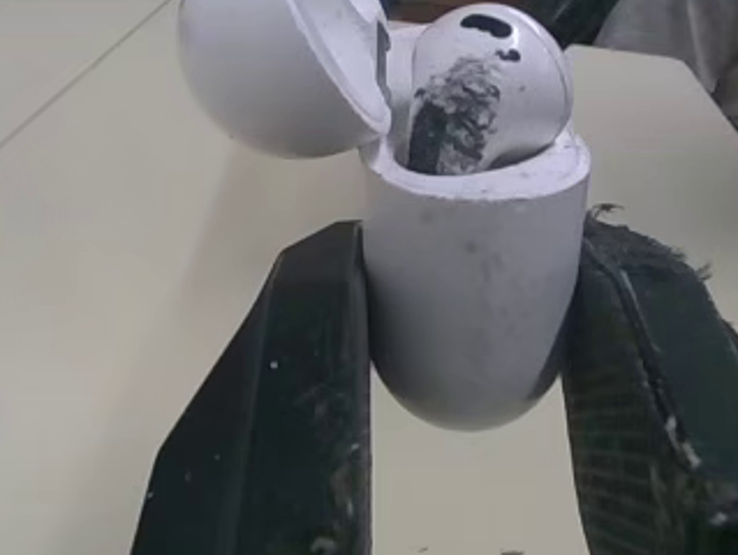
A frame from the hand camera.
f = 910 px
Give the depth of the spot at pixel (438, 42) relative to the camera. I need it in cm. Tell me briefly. The distance from the camera to the spot at pixel (438, 42) is 7.8 cm.
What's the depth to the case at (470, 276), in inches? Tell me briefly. From where the picture was taken, the case at (470, 276) is about 3.0 in away.
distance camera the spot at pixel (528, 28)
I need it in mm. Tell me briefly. The estimated depth of the spot at pixel (528, 28) from the camera is 79 mm.
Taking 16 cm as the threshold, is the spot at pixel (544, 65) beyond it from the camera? no
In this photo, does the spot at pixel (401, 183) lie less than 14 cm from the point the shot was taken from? yes
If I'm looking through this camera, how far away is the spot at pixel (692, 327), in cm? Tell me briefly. Seen from the camera, the spot at pixel (692, 327) lies at a depth of 7.2 cm.
